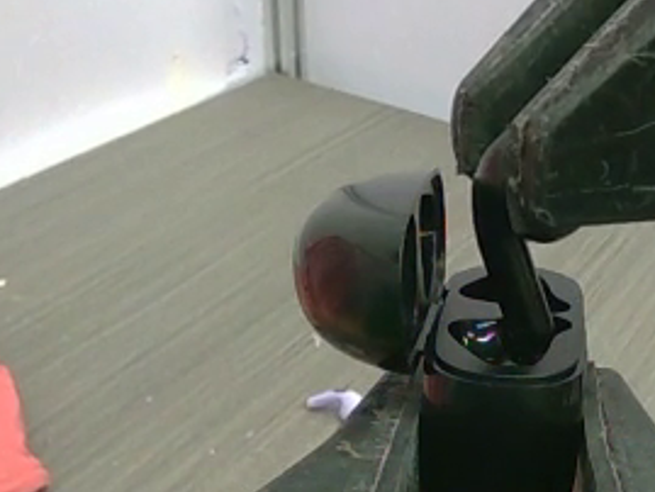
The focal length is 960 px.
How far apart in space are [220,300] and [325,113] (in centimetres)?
30.7

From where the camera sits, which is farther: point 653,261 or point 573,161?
point 653,261

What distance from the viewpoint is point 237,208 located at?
72.5 centimetres

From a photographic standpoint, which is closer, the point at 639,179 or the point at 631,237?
the point at 639,179

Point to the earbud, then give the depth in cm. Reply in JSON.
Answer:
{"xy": [507, 269], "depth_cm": 11.6}

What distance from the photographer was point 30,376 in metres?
0.56

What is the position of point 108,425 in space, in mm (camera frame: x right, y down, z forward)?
(-111, 93, 522)

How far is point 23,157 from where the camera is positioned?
79.2cm

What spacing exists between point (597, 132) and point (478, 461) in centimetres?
4.1

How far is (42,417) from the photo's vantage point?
528 mm

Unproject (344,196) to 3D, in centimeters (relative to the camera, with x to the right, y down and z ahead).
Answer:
(0.2, -0.6, 12.1)

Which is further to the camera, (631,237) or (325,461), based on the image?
(631,237)

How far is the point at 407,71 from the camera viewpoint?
92.6 cm

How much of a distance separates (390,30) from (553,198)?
84.1 centimetres

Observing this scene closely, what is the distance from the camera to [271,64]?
0.99 metres

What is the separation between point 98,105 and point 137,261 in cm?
23.4

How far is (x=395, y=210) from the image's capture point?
116 millimetres

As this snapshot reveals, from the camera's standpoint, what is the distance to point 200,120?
86.6 centimetres

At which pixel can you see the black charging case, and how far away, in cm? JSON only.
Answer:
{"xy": [500, 432], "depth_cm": 10.9}
